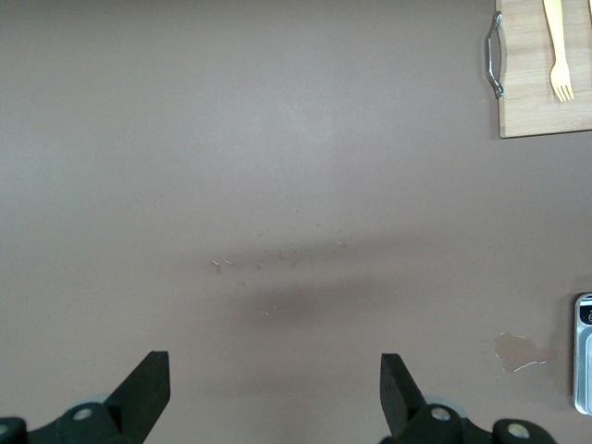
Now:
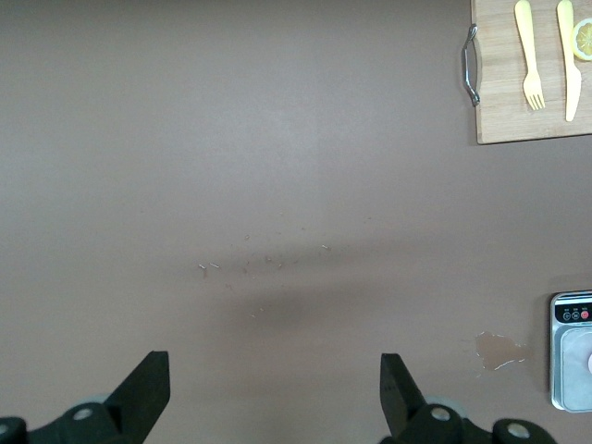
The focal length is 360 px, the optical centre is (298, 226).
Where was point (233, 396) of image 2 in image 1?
[246, 394]
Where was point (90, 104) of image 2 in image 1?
[102, 98]
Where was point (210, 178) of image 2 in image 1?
[223, 172]
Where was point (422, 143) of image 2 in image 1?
[442, 137]
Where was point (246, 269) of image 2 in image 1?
[260, 266]
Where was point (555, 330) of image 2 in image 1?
[580, 332]
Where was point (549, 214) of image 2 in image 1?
[575, 211]
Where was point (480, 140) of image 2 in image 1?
[503, 133]
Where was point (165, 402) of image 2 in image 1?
on the gripper
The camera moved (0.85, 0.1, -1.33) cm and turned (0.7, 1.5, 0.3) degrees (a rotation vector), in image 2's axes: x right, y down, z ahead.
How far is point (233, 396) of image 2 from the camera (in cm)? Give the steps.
Match in image 1: (246, 394)
Lens distortion: small
Without the rotation = (246, 394) rotated by (-0.7, -1.5, -0.3) degrees = (237, 400)
Parallax in x = 237 - 233 = 4 px, too small to triangulate
Depth ≈ 61.8 cm
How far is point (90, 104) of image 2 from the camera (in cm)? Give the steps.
Match in image 1: (102, 98)
Lens distortion: small
Without the rotation = (102, 98) rotated by (-0.7, -1.5, -0.3) degrees = (90, 102)
Parallax in y = 102 - 104 = -2 px, too small to triangulate
Depth ≈ 55.4 cm
